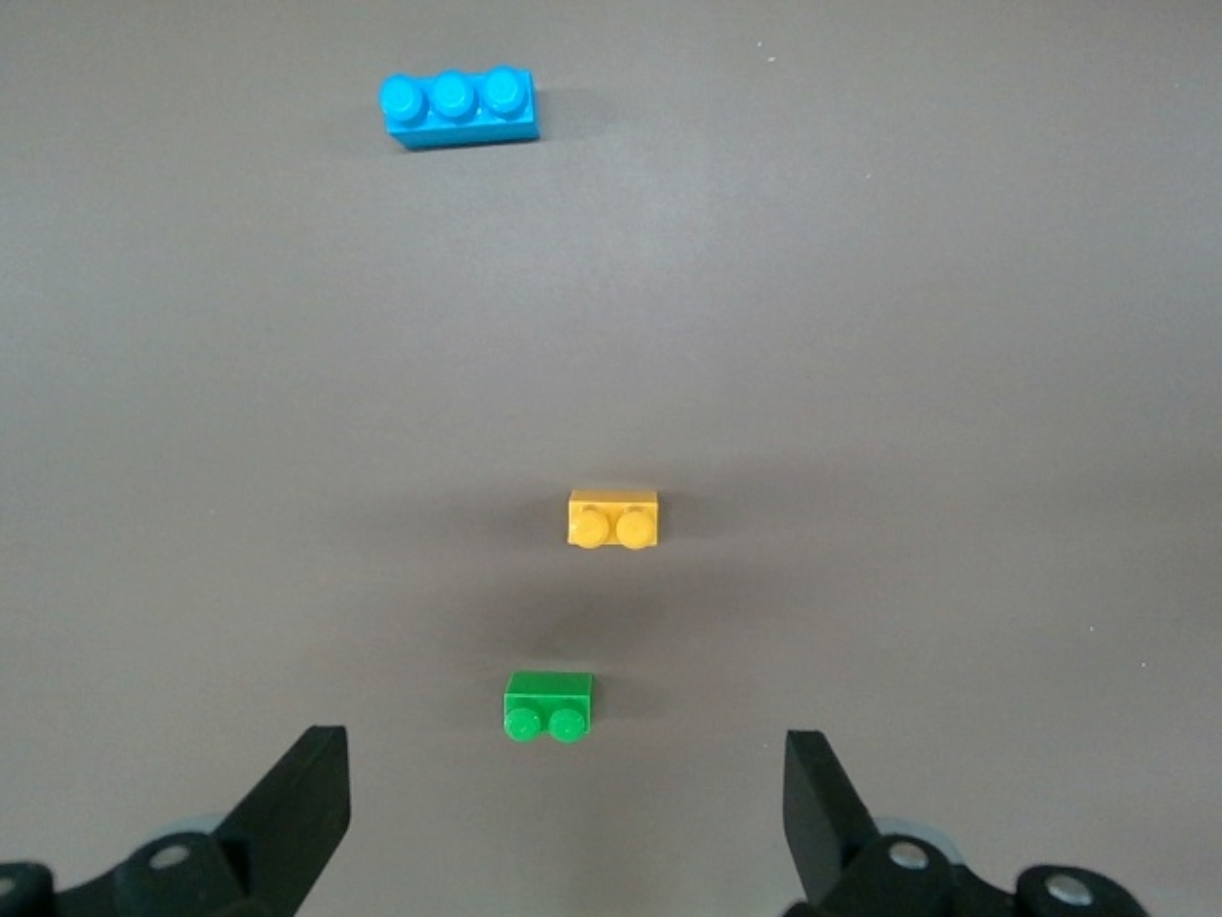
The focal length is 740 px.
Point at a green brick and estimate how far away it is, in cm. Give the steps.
Position in the image: (547, 709)
Edges: (505, 706), (590, 706)
Span in the image = 590 - 505 = 85 px
Real span ~ 6.2 cm
Depth = focal length * real span / span in the image = 740 * 6.2 / 85 = 54.0 cm
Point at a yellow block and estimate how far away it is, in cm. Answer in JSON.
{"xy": [615, 520], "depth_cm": 50.9}
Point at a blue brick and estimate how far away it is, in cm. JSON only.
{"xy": [461, 104], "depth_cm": 45.1}
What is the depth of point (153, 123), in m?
0.495
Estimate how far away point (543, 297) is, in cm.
51.8
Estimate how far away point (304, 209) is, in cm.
50.6
